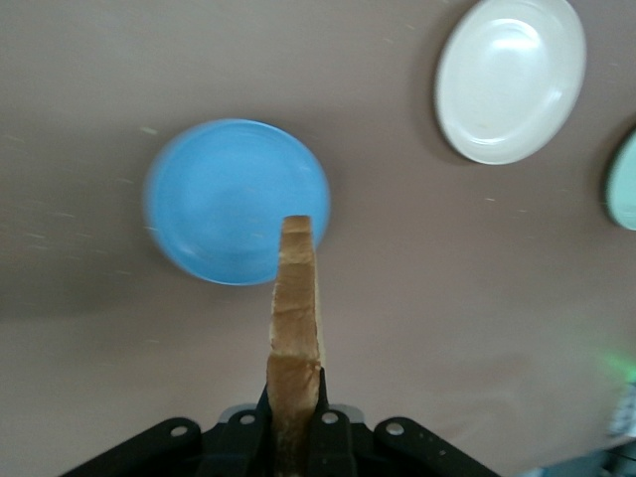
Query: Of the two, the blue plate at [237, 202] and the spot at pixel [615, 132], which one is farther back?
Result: The spot at pixel [615, 132]
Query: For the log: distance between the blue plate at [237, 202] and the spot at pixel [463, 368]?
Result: 0.51 meters
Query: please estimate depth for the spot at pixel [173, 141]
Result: 0.42 meters
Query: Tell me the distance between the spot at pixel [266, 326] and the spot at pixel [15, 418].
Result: 0.35 meters
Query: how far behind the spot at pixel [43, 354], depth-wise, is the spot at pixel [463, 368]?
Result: 0.22 meters
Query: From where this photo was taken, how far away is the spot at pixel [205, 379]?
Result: 0.56 meters
